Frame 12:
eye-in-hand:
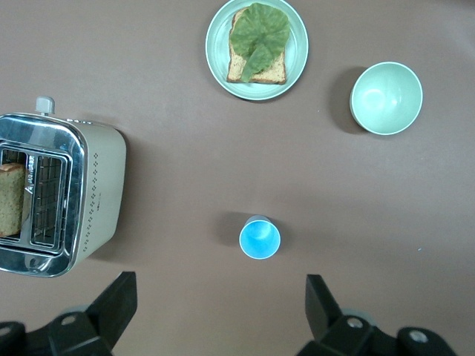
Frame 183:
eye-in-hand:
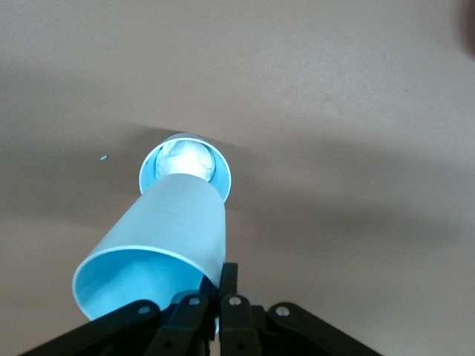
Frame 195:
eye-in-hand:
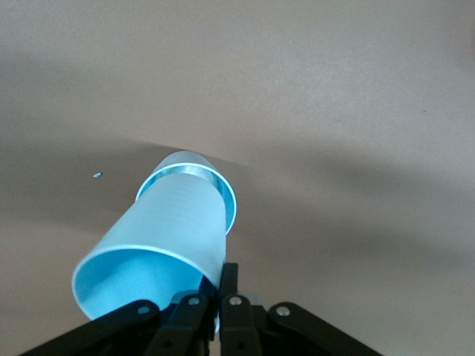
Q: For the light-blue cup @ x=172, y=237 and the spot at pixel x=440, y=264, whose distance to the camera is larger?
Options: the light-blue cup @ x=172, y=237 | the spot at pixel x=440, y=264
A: the spot at pixel x=440, y=264
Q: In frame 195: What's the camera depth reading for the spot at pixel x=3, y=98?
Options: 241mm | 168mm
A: 241mm
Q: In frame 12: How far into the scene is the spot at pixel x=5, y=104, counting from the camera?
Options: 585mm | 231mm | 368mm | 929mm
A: 585mm
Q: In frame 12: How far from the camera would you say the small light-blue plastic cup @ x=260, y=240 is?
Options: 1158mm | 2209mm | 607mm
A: 607mm
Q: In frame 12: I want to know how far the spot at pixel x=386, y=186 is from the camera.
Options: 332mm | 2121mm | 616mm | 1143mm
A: 616mm
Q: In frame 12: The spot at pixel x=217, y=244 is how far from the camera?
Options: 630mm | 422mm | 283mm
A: 630mm
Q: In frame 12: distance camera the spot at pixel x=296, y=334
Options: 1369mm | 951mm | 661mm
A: 661mm
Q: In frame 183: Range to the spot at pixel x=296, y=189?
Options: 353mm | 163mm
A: 353mm
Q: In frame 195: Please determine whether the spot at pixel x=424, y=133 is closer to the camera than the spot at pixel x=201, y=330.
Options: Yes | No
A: No
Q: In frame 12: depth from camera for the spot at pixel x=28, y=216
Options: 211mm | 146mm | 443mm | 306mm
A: 443mm
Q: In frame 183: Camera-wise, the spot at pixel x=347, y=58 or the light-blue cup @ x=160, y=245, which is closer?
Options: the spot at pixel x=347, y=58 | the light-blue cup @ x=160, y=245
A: the light-blue cup @ x=160, y=245
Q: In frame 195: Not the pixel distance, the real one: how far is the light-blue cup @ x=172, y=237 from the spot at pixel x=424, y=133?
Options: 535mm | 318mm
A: 318mm
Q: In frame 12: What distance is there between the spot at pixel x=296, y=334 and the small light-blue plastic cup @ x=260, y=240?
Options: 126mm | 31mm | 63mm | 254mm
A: 254mm
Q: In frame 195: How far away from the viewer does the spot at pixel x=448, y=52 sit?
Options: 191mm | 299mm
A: 299mm
